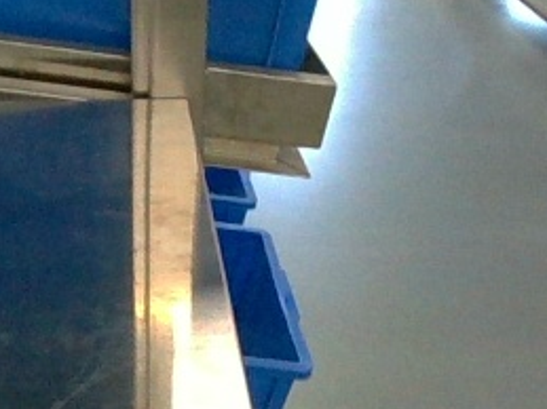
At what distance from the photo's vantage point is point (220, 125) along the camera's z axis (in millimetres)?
834

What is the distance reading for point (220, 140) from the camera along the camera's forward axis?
0.854 meters

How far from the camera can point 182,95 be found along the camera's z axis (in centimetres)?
75.4

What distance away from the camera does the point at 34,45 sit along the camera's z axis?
766 mm

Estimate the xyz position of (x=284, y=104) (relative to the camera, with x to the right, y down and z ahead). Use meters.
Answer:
(0.007, -0.096, 0.834)

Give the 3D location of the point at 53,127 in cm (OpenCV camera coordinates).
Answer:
(-18.5, -6.5, 69.4)

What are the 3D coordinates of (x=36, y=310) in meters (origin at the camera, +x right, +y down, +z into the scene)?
(-0.134, 0.061, 0.464)

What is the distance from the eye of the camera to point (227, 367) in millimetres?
436

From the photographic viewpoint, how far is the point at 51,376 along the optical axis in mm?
414

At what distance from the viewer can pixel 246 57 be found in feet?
2.755

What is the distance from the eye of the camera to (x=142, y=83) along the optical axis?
2.439 ft

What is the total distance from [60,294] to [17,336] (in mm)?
46

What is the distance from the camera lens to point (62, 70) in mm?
776
